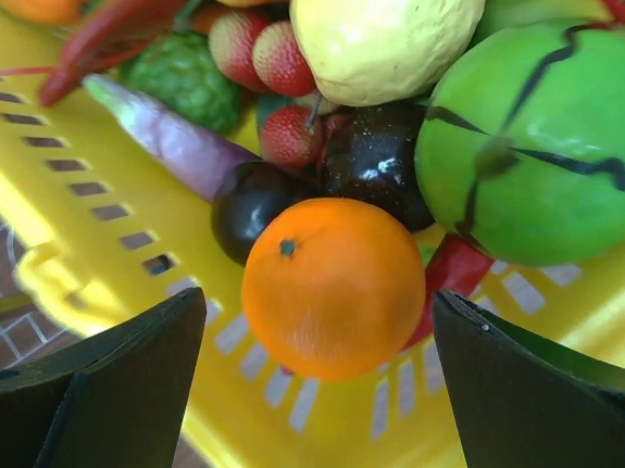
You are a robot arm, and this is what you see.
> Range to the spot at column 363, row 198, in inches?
~7.5 in
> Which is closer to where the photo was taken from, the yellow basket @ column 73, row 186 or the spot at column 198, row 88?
the yellow basket @ column 73, row 186
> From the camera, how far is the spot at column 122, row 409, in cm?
~8.9 cm
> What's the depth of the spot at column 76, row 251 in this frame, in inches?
~6.5 in
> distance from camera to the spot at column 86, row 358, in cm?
~8.5 cm
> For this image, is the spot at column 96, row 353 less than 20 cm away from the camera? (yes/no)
yes
